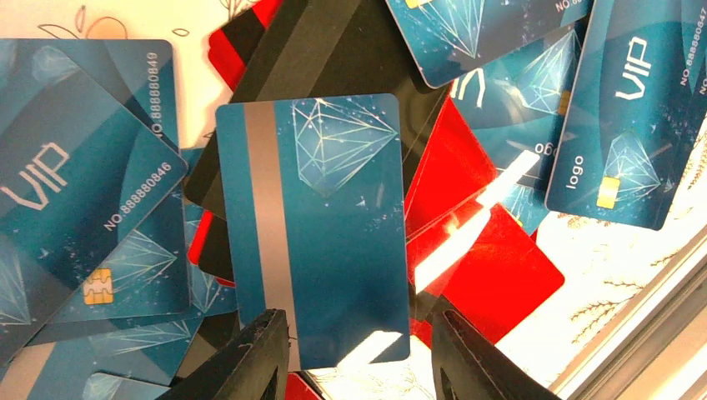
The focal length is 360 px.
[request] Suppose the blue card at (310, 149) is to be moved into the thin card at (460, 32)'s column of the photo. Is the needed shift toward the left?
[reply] No.
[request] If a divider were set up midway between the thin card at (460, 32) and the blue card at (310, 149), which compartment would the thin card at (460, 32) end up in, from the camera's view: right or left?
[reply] Right.
